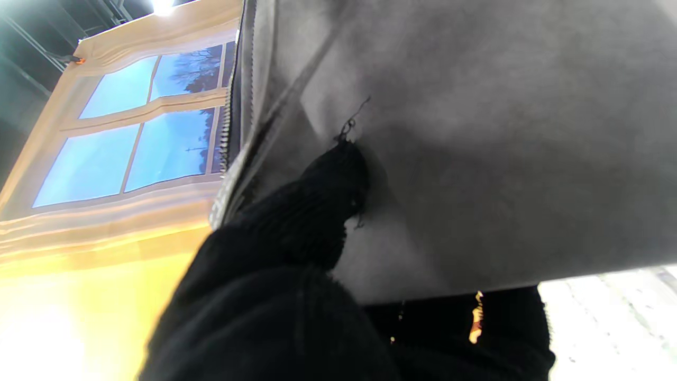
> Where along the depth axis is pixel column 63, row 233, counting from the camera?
55.9 cm
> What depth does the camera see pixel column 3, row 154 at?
185.6 cm
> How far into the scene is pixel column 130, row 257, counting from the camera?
51.8 cm
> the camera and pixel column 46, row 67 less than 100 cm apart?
No
